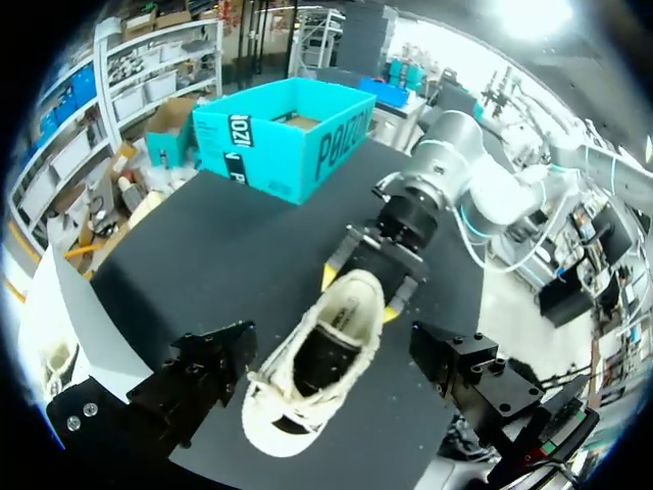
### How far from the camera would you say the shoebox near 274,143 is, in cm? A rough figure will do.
Approx. 30 centimeters

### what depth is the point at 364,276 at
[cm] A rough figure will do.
Approx. 28 centimeters

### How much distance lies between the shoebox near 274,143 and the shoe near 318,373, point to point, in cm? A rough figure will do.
Approx. 32 centimeters

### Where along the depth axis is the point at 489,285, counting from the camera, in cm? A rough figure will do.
Approx. 139 centimeters

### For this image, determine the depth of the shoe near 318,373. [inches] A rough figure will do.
Approx. 7 inches

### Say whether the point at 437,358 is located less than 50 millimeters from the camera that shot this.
Nope

